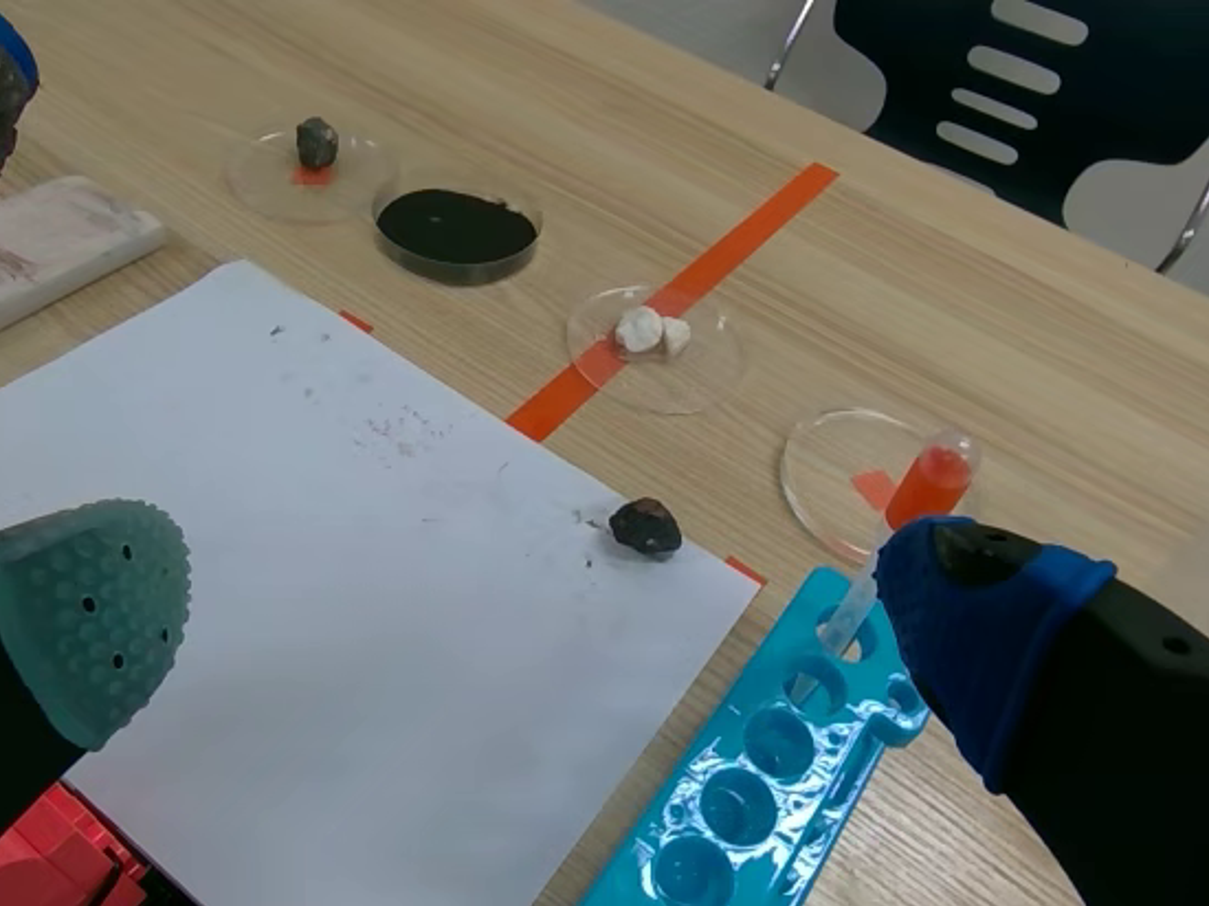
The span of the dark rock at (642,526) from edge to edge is 21 mm.
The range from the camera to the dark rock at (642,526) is 338 mm.
